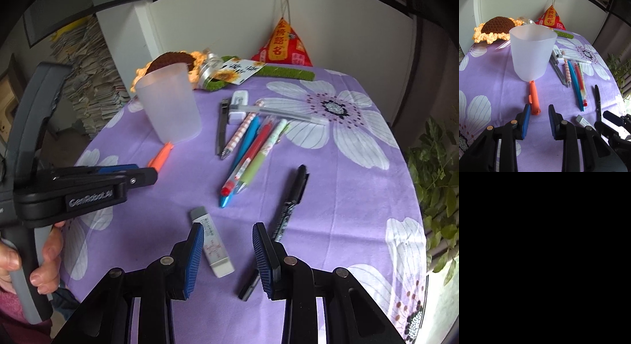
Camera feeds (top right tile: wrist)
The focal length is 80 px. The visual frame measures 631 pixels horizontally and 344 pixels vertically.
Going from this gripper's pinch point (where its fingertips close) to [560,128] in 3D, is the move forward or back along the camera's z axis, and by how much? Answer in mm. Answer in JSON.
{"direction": "back", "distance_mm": 56}

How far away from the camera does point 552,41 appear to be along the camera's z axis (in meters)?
0.10

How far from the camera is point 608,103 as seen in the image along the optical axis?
0.18 m

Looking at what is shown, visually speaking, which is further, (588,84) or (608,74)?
(608,74)

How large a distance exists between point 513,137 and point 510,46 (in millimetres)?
243

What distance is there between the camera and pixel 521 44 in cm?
9.4

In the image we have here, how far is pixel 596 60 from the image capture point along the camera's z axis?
285 mm

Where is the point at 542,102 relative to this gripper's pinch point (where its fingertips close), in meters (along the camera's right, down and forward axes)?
(0.002, -0.005, 0.019)

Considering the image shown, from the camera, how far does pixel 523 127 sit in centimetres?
7.2

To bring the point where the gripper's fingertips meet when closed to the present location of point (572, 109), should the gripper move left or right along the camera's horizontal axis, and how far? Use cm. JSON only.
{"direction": "right", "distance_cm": 6.4}

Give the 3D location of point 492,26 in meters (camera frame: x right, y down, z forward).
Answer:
(-0.162, -0.192, 0.163)

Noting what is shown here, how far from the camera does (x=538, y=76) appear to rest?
6.77 inches

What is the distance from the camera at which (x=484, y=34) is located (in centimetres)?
15.9

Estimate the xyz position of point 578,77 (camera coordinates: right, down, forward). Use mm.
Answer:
(84, -20, 189)

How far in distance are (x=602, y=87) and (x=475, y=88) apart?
0.34 metres

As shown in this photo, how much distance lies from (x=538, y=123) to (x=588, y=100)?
0.419ft

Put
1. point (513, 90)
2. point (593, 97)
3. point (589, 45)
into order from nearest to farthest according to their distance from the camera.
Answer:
1. point (513, 90)
2. point (593, 97)
3. point (589, 45)

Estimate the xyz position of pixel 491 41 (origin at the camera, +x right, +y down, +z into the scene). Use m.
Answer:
(-0.152, -0.131, 0.170)

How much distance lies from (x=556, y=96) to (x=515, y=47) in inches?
4.64

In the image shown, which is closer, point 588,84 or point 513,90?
point 513,90

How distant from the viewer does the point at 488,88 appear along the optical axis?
0.14 metres

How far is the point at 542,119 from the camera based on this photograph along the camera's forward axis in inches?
5.25

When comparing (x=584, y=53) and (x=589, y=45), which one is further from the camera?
(x=589, y=45)

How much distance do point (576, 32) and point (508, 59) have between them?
0.70 meters

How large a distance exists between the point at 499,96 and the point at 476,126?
78mm

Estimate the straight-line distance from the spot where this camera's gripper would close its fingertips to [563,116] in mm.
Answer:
50

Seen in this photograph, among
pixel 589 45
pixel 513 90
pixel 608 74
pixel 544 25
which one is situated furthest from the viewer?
pixel 544 25
